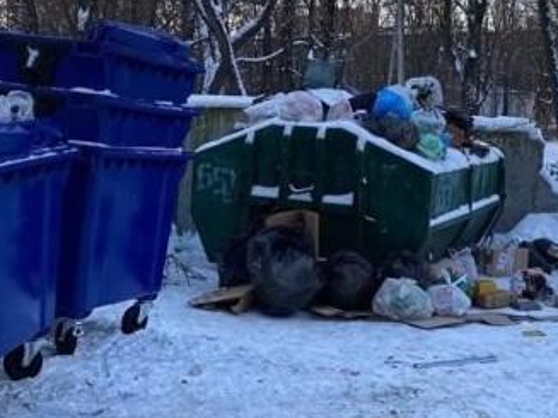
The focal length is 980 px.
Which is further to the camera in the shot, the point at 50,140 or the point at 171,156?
the point at 171,156

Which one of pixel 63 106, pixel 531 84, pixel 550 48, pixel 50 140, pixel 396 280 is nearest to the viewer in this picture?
pixel 50 140

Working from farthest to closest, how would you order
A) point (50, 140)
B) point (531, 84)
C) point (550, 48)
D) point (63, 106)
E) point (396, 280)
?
point (531, 84)
point (550, 48)
point (396, 280)
point (63, 106)
point (50, 140)

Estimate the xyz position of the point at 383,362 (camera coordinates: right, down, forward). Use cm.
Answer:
(58, 86, 556)

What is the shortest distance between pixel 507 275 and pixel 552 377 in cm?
335

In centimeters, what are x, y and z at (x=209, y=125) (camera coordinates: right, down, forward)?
(-75, -90, 1041)

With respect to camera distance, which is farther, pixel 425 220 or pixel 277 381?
pixel 425 220

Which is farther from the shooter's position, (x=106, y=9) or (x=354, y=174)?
(x=106, y=9)

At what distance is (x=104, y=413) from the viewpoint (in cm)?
446

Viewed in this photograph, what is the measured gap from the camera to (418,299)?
6825 millimetres

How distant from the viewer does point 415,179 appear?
7.41m

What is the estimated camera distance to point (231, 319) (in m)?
6.66

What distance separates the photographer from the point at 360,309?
700 centimetres

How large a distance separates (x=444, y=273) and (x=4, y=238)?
413 centimetres

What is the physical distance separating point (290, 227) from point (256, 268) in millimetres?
684

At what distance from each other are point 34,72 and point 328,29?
11804 mm

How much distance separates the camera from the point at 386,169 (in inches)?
296

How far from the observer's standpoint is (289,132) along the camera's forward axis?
25.7 feet

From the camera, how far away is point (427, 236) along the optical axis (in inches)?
294

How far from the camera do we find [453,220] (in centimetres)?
819

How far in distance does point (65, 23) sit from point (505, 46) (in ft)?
82.9

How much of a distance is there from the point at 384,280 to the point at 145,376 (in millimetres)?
2499

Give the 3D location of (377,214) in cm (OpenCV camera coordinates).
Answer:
(76, 4, 754)
